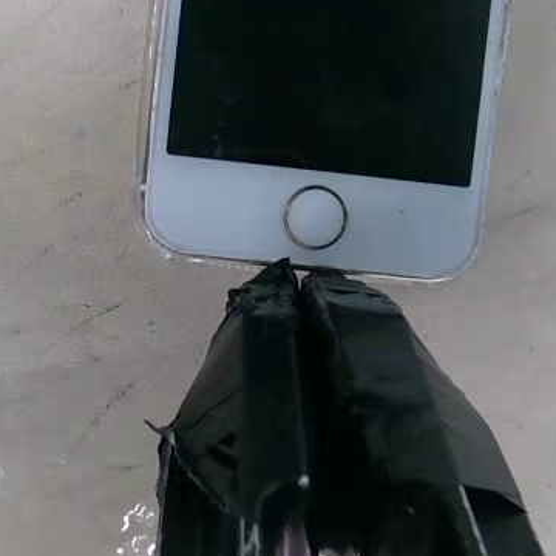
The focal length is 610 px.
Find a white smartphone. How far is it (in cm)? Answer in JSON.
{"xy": [261, 105], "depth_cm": 10.1}
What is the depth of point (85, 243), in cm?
11.7
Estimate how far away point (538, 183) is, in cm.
11.6
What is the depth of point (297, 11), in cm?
9.7
